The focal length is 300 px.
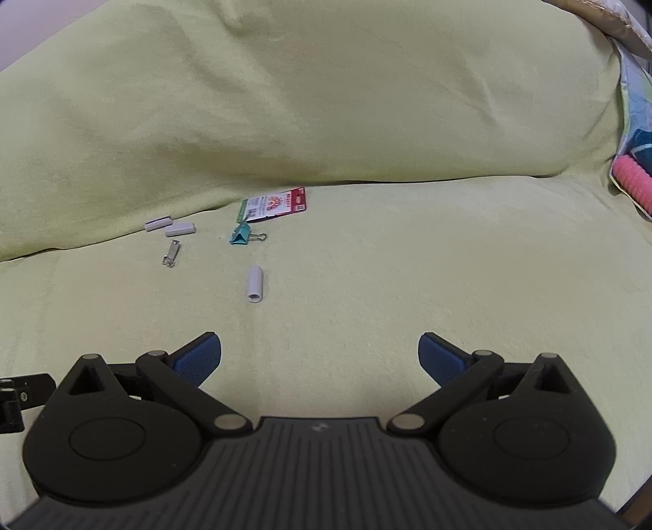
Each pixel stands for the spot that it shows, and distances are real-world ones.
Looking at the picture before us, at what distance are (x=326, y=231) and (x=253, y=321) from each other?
0.17 metres

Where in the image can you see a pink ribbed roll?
[636,179]

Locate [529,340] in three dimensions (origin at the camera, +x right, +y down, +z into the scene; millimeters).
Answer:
(195, 69, 244)

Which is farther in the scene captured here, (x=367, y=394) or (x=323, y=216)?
(x=323, y=216)

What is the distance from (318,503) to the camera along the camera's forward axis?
0.127 feet

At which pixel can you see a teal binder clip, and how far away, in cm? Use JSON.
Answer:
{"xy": [241, 237], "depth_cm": 40.9}

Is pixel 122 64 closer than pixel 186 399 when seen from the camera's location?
No

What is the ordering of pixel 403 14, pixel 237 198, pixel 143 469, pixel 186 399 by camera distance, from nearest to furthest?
pixel 143 469
pixel 186 399
pixel 403 14
pixel 237 198

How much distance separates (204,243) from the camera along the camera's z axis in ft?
1.34

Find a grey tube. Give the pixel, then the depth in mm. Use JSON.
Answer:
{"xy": [256, 283], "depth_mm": 333}

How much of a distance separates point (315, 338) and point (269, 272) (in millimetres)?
111

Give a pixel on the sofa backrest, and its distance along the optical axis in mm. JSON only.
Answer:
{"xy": [326, 102], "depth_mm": 402}

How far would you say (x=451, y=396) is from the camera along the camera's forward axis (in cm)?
6.8

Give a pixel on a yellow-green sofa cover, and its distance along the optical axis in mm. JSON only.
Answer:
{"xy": [408, 265], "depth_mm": 342}

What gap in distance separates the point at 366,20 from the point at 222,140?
276 mm

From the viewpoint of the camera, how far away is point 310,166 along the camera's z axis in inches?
18.28

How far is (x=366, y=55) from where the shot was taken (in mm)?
358

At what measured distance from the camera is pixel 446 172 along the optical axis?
0.47 m

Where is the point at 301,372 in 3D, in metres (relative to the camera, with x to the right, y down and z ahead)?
(-0.020, 0.087, 0.249)

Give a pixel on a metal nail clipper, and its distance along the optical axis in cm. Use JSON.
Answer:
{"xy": [172, 249], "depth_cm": 39.7}

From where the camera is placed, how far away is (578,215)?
0.39m

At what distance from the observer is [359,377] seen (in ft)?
0.79

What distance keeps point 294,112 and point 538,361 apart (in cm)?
43.5
